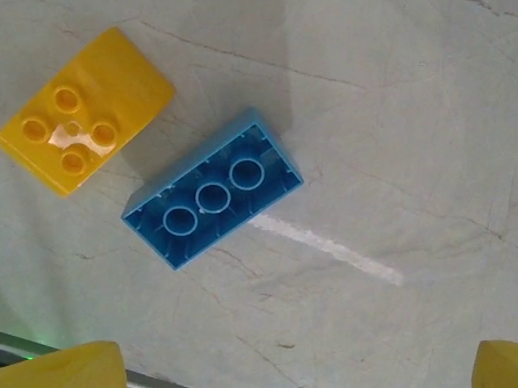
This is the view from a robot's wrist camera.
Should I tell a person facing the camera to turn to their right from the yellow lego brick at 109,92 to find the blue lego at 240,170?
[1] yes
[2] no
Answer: [2] no
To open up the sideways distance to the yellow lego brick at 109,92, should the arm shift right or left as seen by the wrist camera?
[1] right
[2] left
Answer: [1] right
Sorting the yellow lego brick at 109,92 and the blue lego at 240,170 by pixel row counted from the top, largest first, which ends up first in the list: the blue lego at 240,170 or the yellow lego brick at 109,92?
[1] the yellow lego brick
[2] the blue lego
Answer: [2] the blue lego
